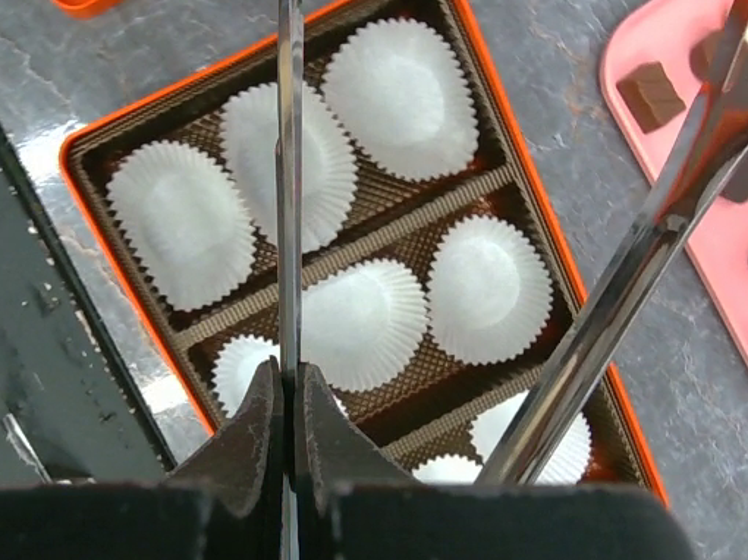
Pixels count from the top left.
Input: If a spotlight crossed the photo starting at the right edge, would it light the pink tray at [662, 31] after or before lighting the centre?
Output: before
Input: Suppose the pink tray at [662, 31] gets bumped rightward in the photo. Does that move it toward the centre?
Output: no
